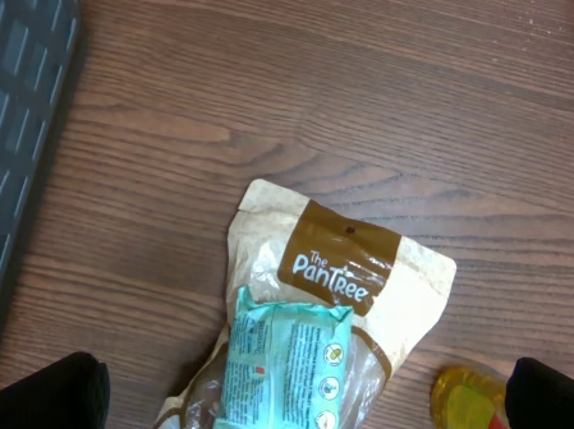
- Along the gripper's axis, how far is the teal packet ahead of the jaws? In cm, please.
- ~10.6 centimetres
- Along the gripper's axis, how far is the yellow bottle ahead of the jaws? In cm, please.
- ~12.6 centimetres
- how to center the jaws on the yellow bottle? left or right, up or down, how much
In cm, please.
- Right 11.0 centimetres, down 14.1 centimetres
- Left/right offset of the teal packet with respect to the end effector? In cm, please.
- Left 1.0 centimetres
